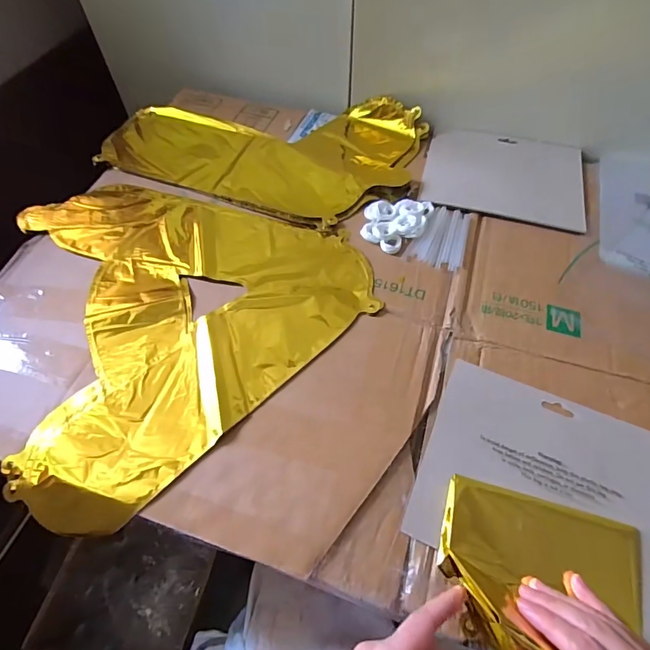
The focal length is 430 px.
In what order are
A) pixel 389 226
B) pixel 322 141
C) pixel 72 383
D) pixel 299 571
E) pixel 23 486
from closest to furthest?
pixel 299 571, pixel 23 486, pixel 72 383, pixel 389 226, pixel 322 141

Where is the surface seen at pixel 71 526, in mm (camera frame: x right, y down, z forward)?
(-205, 164, 350)

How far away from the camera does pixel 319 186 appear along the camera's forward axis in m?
0.543

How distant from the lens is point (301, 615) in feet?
1.465

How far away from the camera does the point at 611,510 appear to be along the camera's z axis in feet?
1.118

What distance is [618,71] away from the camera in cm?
55.9

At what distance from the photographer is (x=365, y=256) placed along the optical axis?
0.484m

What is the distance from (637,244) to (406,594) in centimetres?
45.3

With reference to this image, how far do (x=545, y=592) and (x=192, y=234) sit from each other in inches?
18.43

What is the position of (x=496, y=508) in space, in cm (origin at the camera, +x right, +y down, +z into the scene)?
(13.3, 14.3, 33.6)

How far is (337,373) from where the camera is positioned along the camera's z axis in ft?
1.335

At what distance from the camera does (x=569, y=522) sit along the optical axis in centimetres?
33.6

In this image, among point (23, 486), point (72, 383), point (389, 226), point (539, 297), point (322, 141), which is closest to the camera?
point (23, 486)

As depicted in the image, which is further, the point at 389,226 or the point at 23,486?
the point at 389,226

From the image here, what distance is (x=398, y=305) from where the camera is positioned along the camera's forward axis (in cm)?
44.9

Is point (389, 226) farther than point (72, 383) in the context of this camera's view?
Yes

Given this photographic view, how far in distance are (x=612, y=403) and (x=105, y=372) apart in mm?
467

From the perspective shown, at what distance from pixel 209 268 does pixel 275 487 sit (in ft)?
0.796

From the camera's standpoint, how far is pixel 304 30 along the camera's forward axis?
3.176ft

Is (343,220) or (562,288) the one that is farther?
(343,220)

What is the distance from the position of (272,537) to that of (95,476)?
0.154 m

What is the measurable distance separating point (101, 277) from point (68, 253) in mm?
64

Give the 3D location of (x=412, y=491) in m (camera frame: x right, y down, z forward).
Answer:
(0.072, 0.136, 0.353)
